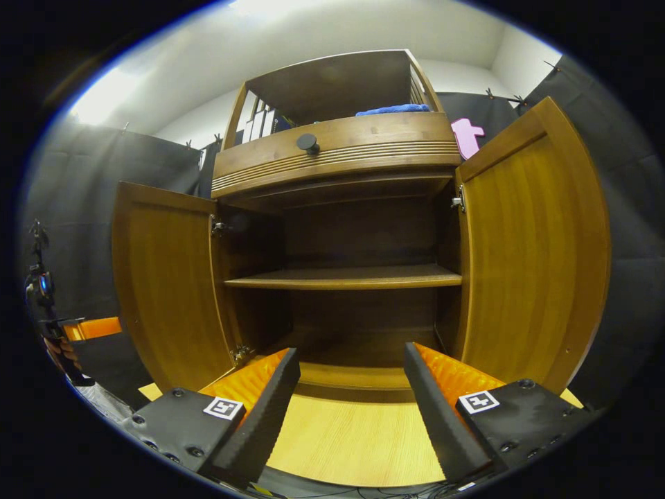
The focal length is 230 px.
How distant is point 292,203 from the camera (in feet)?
2.13

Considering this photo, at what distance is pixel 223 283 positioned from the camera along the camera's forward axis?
1.669ft

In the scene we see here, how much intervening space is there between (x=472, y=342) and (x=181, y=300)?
581mm

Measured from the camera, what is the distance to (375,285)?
0.41m

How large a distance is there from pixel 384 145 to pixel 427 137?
88 millimetres

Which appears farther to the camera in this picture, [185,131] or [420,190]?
[185,131]

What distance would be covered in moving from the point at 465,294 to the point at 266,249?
606 millimetres

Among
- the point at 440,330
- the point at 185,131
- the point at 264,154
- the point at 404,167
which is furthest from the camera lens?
the point at 185,131

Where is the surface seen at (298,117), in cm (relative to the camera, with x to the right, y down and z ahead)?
(-16.2, -66.6, 81.7)

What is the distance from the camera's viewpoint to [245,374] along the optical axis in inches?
4.05

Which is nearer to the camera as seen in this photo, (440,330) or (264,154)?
(264,154)

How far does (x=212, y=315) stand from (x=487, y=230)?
59.1 centimetres

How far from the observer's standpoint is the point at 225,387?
3.36 inches

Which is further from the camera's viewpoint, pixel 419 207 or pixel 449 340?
pixel 419 207

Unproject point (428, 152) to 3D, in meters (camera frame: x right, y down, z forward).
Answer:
(0.175, -0.206, 0.347)

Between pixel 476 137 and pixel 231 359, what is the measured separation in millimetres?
1353

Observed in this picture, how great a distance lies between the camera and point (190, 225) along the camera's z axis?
1.418 feet

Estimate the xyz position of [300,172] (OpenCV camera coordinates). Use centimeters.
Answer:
(-6.5, -17.6, 41.9)

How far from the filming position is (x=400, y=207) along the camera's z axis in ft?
2.47

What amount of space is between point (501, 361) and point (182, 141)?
225.3 cm

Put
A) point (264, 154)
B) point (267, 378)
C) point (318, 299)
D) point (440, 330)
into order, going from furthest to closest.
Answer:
point (318, 299) → point (440, 330) → point (264, 154) → point (267, 378)

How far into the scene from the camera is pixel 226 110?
1271 mm

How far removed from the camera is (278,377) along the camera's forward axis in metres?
0.10
